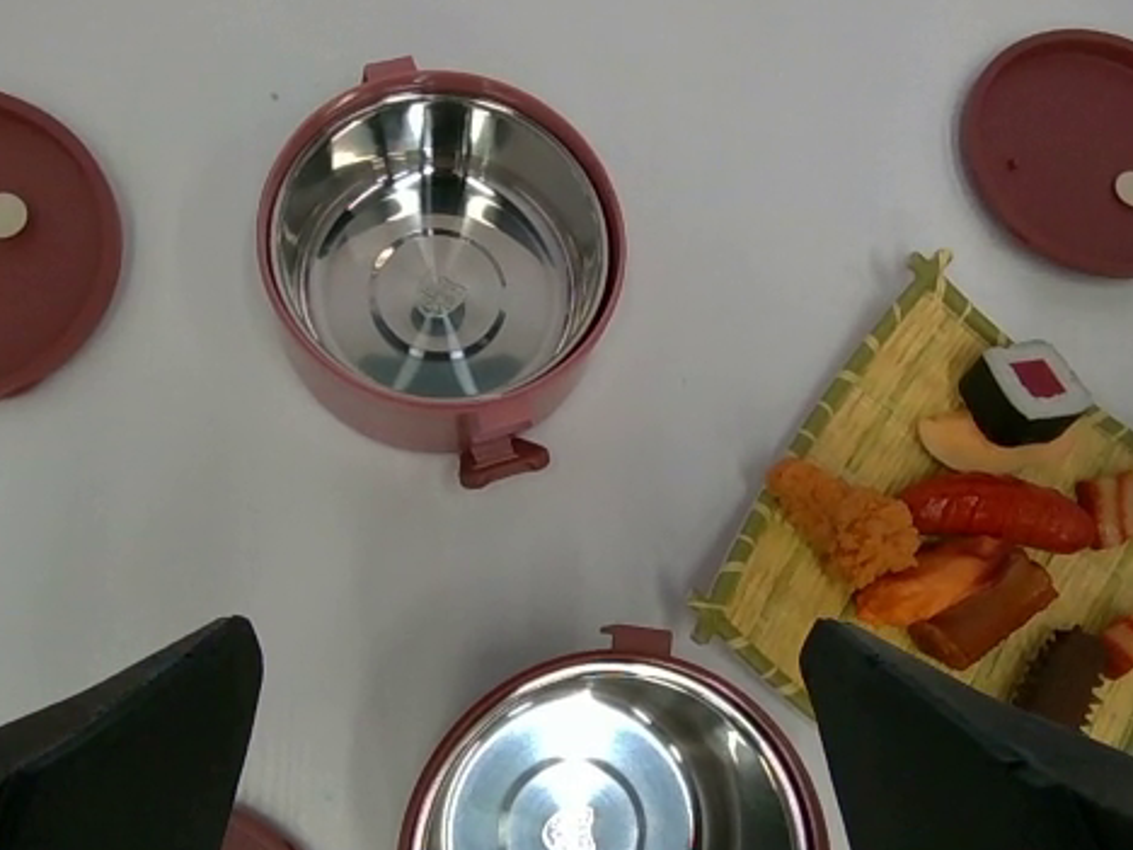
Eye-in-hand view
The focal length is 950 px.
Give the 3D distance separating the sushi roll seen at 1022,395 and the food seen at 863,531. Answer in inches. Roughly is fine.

4 in.

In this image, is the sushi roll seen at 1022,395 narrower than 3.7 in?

Yes.

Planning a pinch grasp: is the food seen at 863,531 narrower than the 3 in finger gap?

Yes.

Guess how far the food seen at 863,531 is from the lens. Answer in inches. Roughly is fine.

16 in.

